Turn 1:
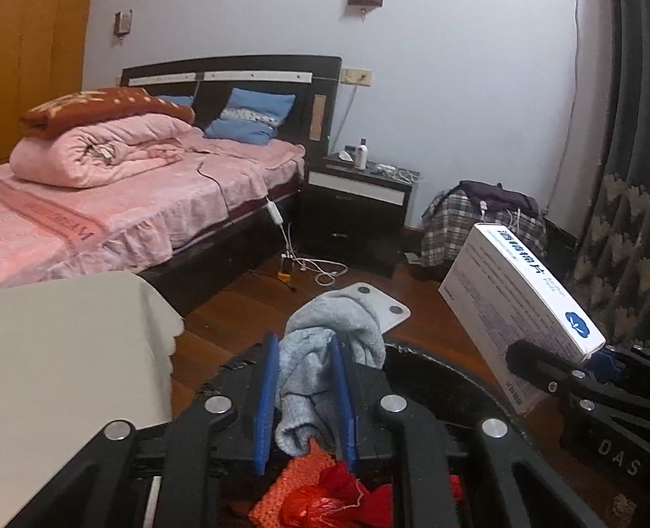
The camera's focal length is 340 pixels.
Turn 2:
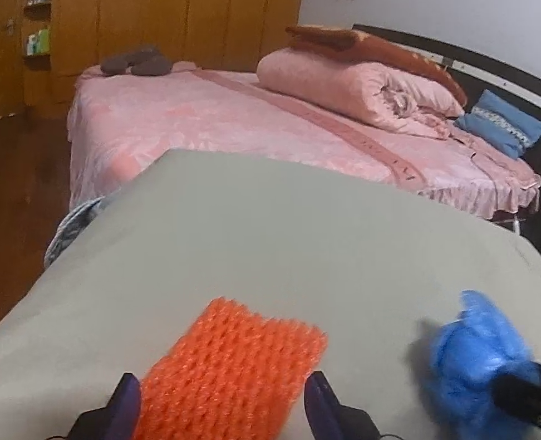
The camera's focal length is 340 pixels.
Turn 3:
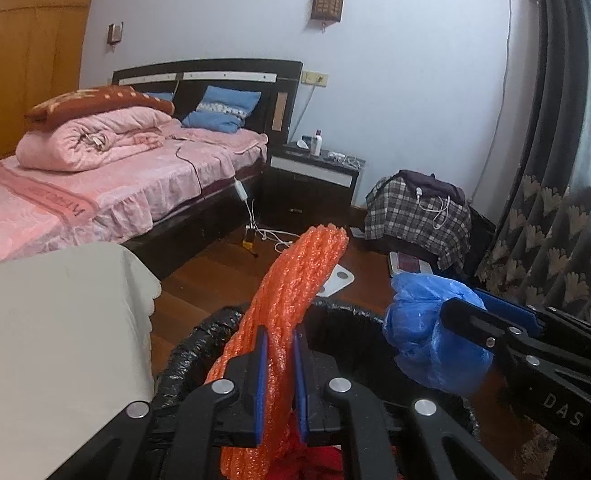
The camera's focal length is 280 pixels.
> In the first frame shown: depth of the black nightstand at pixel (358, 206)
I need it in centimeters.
148.1 cm
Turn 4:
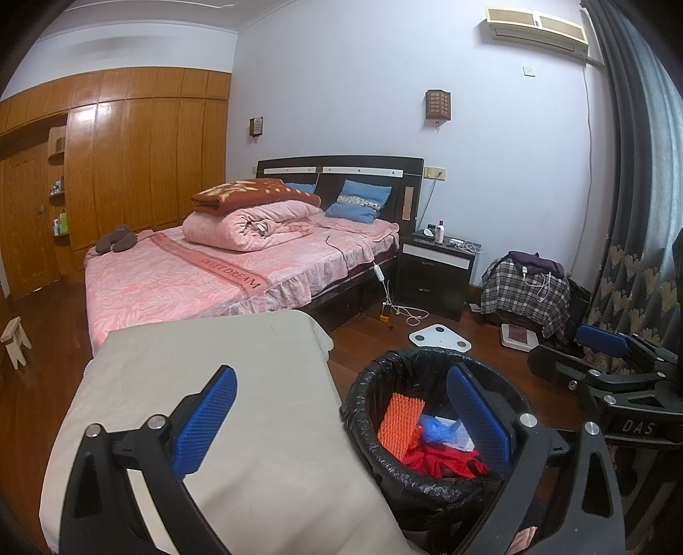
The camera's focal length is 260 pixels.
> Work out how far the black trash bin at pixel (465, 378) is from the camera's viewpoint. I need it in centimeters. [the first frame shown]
34.1 cm
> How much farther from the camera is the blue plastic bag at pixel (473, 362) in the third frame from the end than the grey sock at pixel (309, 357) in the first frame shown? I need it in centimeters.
2.2 cm
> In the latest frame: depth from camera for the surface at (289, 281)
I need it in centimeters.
111.5 cm
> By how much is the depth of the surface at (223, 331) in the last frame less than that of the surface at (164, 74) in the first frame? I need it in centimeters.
138.5 cm
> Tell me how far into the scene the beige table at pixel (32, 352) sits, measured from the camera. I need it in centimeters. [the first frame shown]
27.2 cm
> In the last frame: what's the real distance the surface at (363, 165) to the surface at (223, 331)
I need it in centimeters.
187.8 cm
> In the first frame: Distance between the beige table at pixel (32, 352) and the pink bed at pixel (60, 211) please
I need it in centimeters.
69.9 cm
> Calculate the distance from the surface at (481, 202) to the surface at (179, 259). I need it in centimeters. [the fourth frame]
193.9 cm
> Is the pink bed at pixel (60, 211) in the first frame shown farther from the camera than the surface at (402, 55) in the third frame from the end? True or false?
False
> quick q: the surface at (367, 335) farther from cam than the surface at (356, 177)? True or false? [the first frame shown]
False
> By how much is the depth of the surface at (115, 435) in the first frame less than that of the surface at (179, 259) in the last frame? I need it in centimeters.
111.3 cm
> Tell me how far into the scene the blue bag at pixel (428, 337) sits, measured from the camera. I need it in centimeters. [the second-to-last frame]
14.1 cm
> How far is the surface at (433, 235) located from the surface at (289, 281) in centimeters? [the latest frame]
112.4 cm
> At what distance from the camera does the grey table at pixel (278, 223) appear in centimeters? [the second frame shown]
29.5 cm
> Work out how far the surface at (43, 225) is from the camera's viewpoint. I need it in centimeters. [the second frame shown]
114.4 cm
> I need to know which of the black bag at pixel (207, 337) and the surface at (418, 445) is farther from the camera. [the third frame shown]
The black bag at pixel (207, 337)
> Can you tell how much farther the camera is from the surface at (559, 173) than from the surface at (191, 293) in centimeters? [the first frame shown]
27.0 cm
